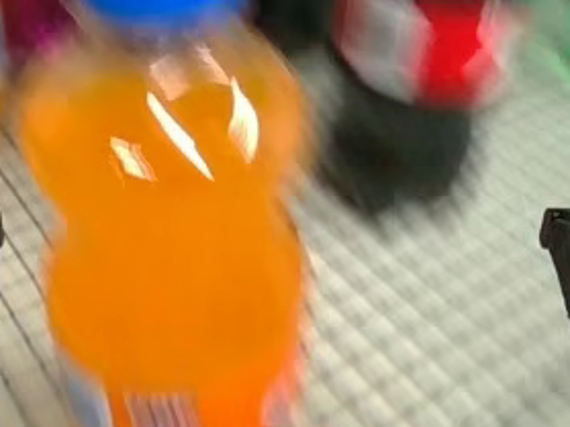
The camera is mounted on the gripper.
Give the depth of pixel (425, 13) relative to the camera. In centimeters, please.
It's roughly 26.0 centimeters from the lens.
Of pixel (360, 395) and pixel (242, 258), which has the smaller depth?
Pixel (242, 258) is the nearer one.
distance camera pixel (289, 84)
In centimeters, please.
About 15.8 centimeters from the camera.
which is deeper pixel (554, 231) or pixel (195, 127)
pixel (195, 127)
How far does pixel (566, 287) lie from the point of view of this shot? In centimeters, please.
The camera is 10.2 centimeters from pixel (566, 287).
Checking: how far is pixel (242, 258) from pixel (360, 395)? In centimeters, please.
About 11.4 centimeters.
